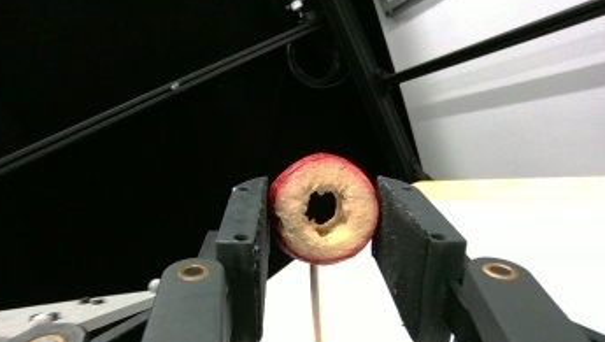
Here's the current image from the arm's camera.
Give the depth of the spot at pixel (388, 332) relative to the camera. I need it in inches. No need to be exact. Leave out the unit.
14

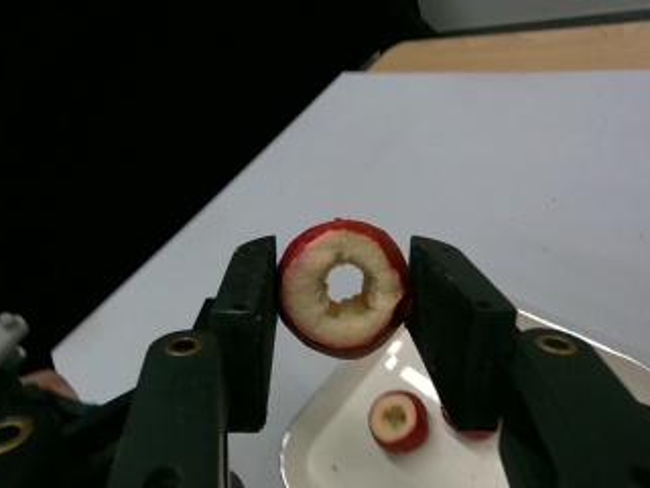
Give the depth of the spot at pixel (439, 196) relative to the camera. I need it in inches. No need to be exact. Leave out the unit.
14

